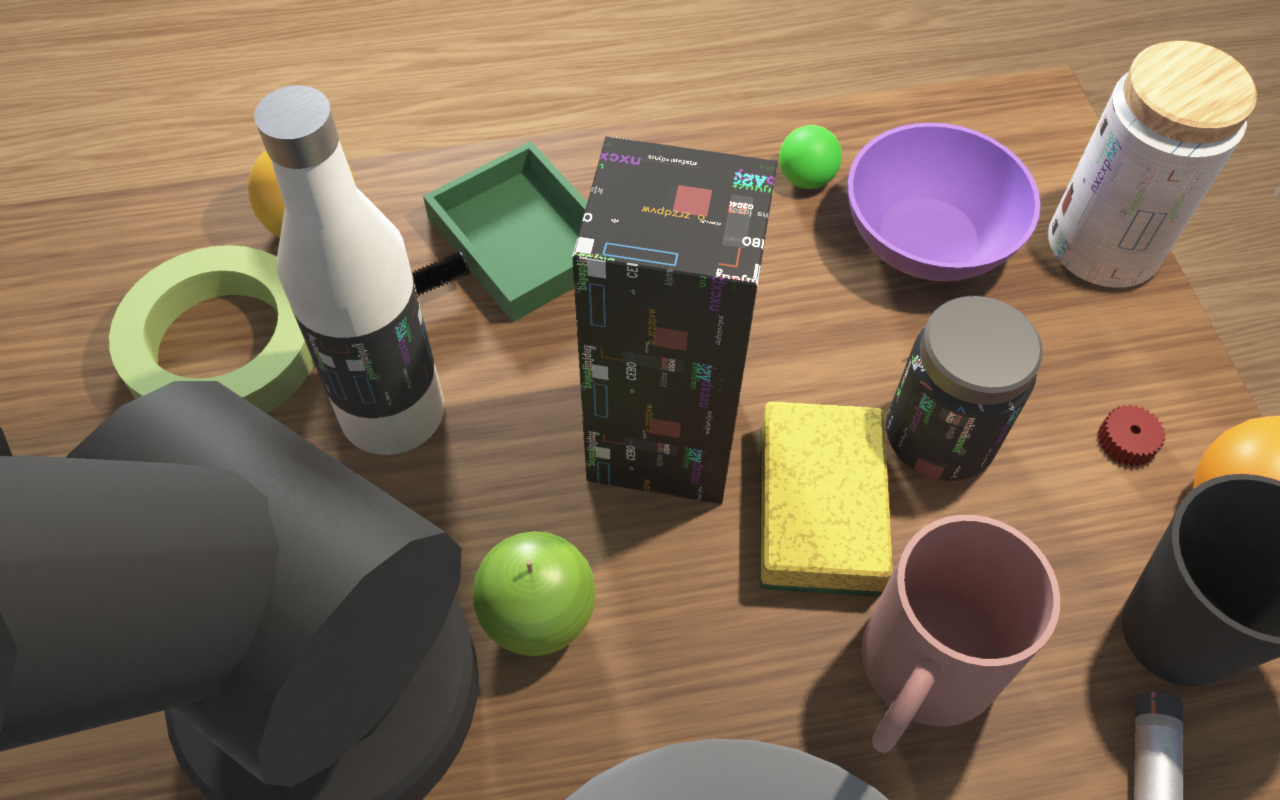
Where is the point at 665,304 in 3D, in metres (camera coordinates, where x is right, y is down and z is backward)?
(0.011, -0.040, -0.484)

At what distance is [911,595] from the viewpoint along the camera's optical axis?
59.9cm

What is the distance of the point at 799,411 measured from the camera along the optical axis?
2.059ft

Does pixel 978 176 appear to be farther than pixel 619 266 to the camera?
Yes

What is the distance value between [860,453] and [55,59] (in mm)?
1776

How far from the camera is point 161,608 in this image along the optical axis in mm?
337

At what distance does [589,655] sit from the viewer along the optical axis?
58.5 centimetres

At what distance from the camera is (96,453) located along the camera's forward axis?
0.415 metres

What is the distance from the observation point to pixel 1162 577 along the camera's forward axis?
0.530m

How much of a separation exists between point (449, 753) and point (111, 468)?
0.810 ft

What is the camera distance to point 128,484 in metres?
0.350

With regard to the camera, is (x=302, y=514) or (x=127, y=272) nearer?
(x=302, y=514)

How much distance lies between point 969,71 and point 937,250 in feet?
4.315

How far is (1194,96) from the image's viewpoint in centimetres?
60.2

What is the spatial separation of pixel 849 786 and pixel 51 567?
0.367 meters

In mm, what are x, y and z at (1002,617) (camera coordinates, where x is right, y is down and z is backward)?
(180, 108, -570)

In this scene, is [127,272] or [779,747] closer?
[779,747]

